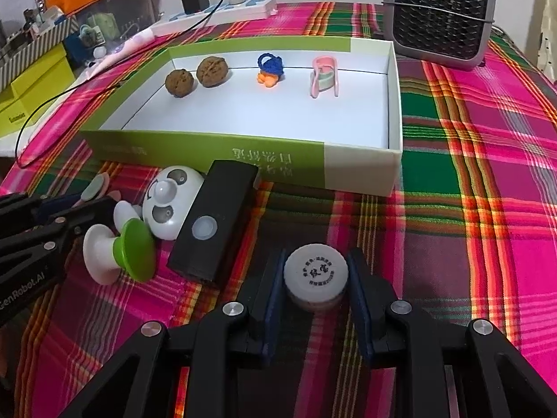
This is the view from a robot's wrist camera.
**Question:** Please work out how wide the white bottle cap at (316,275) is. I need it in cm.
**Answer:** About 2.6 centimeters.

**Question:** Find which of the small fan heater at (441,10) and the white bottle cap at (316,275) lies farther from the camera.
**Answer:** The small fan heater.

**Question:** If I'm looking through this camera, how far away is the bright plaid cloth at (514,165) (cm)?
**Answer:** About 16.1 centimeters.

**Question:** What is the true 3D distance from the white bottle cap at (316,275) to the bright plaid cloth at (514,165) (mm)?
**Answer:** About 164 millimeters.

